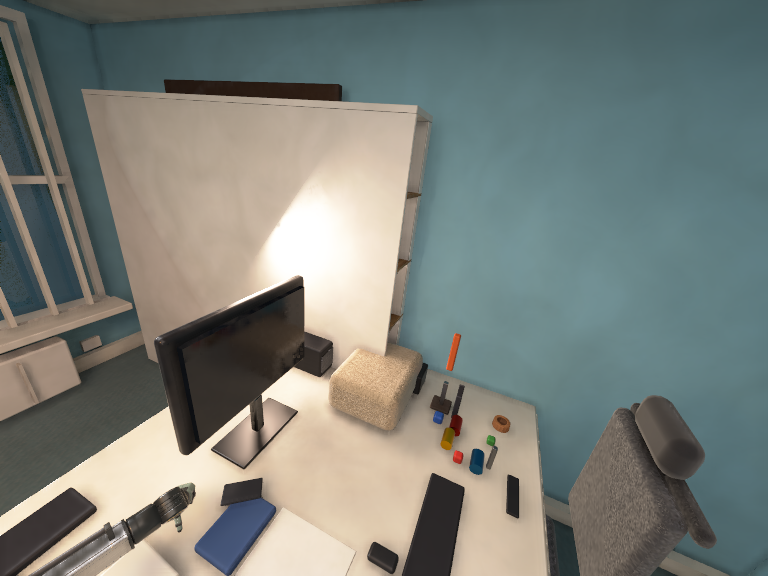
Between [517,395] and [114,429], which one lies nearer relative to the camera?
[517,395]

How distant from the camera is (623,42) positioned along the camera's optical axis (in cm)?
115.6

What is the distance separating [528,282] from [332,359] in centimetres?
124.5

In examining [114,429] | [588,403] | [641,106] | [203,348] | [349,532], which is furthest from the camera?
[114,429]

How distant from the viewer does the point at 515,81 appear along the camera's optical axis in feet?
4.351

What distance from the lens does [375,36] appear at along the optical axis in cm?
148.7

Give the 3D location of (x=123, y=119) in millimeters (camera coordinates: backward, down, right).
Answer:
(-1932, -1103, -1706)

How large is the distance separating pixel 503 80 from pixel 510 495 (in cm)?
183.3

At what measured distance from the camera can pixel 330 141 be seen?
142.4cm

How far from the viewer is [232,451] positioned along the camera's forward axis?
130.7cm

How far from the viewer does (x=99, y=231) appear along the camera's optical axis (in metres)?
2.560

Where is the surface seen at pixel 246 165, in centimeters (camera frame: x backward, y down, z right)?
(-166.5, -69.1, -77.6)

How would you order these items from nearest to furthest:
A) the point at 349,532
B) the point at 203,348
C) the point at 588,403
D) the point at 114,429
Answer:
1. the point at 203,348
2. the point at 349,532
3. the point at 588,403
4. the point at 114,429

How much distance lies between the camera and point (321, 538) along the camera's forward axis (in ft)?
3.455

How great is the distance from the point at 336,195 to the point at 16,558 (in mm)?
1682

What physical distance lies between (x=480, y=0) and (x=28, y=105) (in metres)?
2.734

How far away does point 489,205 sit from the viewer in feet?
5.031

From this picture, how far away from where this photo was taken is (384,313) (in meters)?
1.623

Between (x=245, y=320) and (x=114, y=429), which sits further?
(x=114, y=429)

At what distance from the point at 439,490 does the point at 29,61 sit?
3.512m

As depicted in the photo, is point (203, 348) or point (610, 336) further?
point (610, 336)

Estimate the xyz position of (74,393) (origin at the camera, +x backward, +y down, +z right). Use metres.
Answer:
(-2.406, 0.860, -2.524)

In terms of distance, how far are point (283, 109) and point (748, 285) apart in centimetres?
222.6
